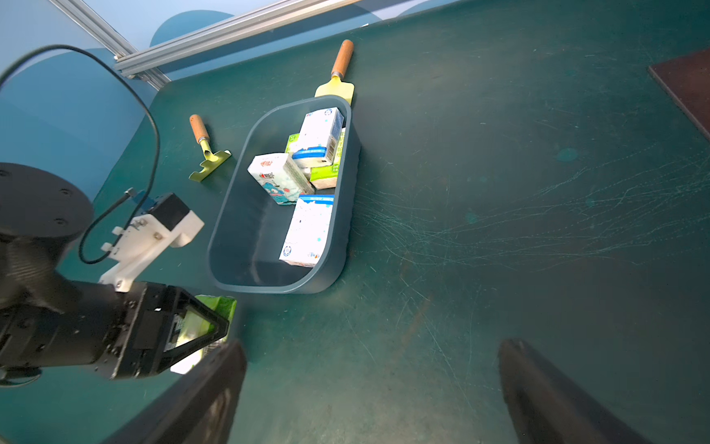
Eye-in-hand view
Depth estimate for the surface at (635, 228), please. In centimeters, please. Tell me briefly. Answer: Somewhere near 23.6 cm.
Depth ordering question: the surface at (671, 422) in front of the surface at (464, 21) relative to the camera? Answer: yes
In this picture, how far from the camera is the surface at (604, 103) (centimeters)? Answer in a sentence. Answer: It's about 28.9 cm away.
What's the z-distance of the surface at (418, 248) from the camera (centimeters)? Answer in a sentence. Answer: It's about 30.5 cm away.
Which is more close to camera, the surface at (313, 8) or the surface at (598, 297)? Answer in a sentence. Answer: That would be the surface at (598, 297).
